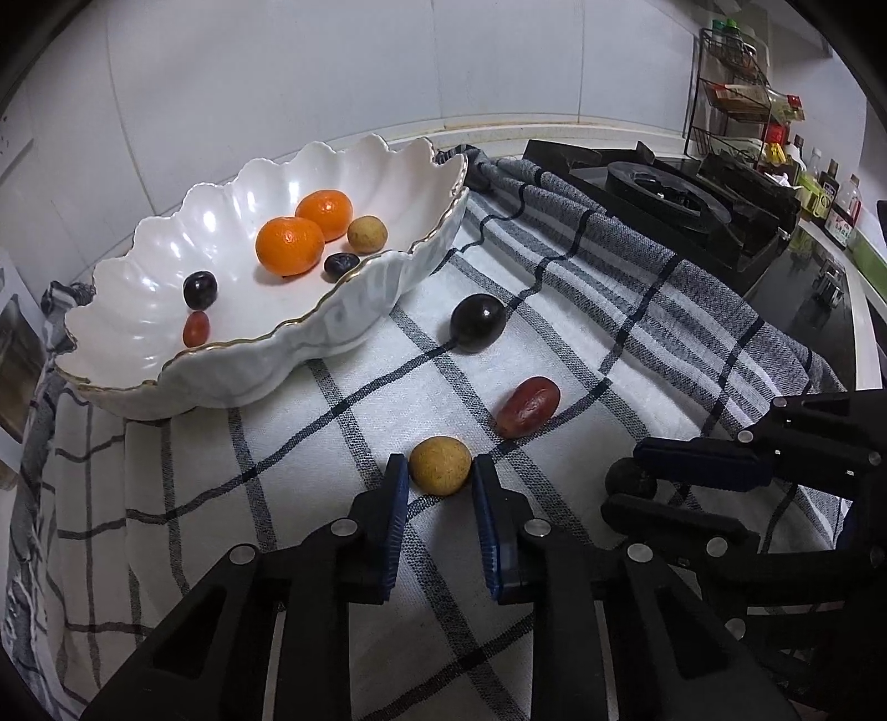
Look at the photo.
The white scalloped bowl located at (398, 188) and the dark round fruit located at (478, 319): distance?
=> 148 mm
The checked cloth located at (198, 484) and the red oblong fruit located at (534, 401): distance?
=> 160 mm
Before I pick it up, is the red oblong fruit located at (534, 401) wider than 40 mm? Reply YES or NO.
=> NO
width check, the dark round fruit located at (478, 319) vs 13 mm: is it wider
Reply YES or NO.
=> YES
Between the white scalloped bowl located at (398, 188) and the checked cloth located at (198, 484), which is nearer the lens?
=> The checked cloth
